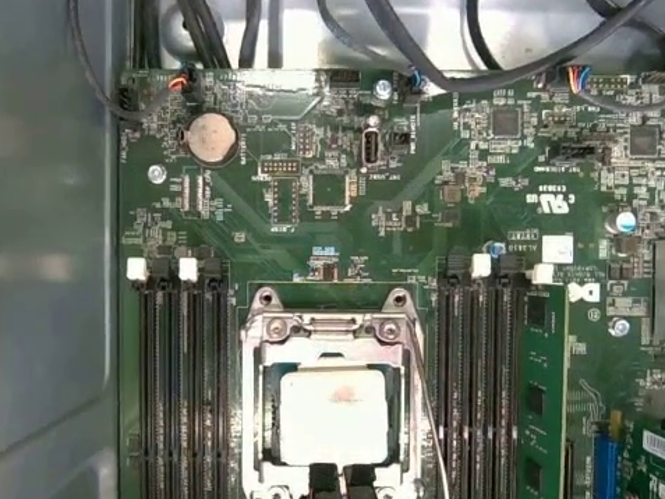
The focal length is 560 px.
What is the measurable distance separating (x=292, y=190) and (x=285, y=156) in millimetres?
14

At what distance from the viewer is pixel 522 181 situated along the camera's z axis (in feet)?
0.77

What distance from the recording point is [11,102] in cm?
15.5

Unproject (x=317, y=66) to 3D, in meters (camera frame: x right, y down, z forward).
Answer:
(-0.007, -0.081, 0.248)

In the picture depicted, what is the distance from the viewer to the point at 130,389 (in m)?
0.23

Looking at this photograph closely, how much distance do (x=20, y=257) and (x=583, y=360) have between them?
21.6 centimetres

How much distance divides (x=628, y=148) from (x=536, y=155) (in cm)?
3.9

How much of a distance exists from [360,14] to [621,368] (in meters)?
0.19

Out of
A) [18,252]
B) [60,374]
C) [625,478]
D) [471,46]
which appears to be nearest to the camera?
[18,252]

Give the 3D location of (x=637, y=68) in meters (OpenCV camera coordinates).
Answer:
(0.134, -0.079, 0.250)

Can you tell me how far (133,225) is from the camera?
9.09 inches

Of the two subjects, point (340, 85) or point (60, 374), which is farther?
point (340, 85)

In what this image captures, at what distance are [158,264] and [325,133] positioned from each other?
87 millimetres

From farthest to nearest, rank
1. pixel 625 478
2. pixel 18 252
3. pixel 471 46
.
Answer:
pixel 471 46 > pixel 625 478 > pixel 18 252

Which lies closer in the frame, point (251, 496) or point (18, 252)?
point (18, 252)

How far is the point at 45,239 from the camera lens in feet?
0.57

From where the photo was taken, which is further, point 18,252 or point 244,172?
point 244,172

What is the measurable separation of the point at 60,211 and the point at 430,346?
0.15m

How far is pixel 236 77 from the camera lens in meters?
0.23

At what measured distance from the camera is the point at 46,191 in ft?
0.57

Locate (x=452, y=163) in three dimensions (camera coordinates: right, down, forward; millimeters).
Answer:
(50, -36, 235)

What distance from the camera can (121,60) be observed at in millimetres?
235

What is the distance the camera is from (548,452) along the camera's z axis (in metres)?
0.21
